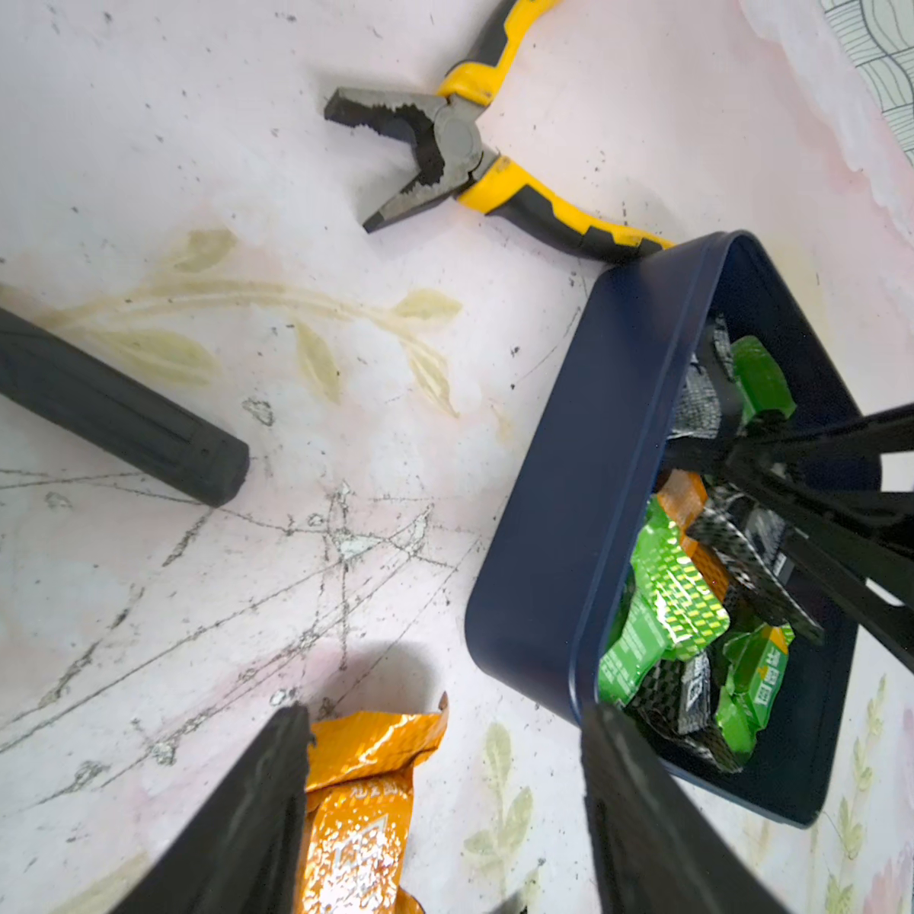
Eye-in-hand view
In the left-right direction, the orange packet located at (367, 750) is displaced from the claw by 2.3 cm left.
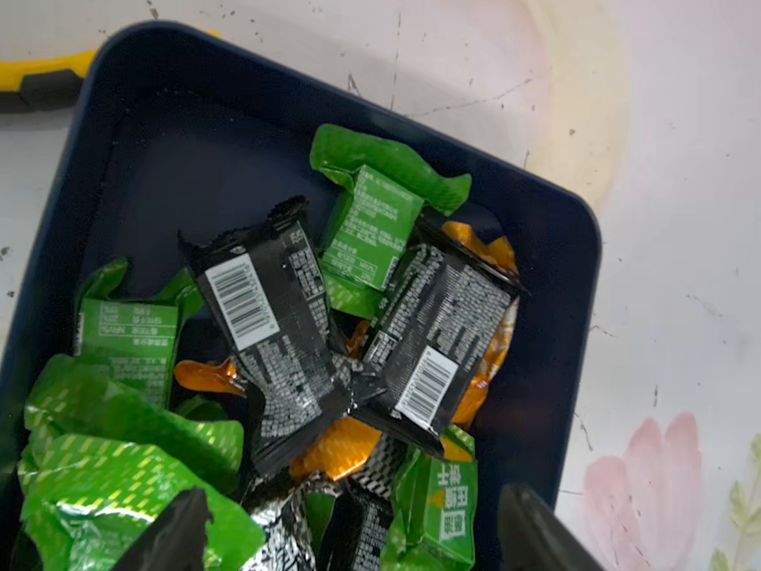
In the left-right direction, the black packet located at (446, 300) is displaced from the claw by 3.7 cm right.
